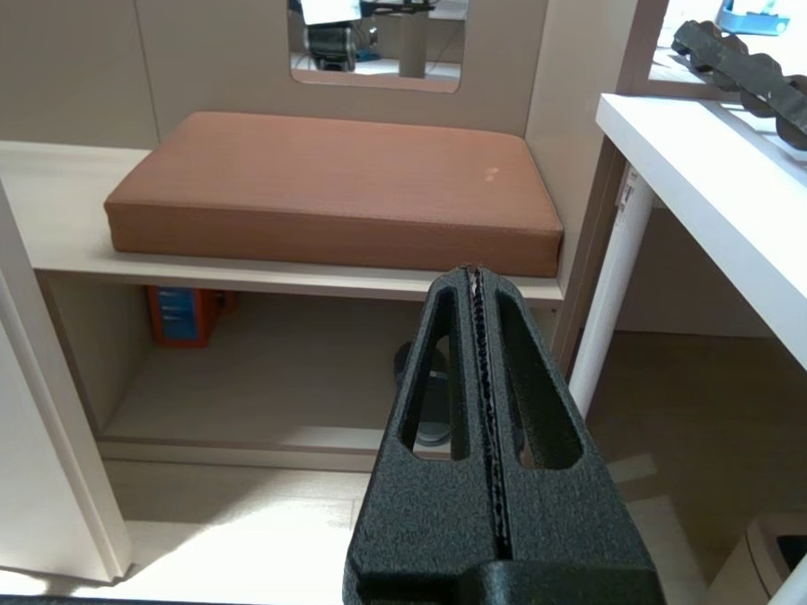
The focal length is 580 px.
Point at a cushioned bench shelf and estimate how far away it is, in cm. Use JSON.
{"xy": [332, 184], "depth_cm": 90.3}
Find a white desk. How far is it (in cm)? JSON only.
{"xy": [781, 251], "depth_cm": 37.1}
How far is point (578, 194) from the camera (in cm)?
80.1
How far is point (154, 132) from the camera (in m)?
1.18
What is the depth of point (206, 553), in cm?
92.7
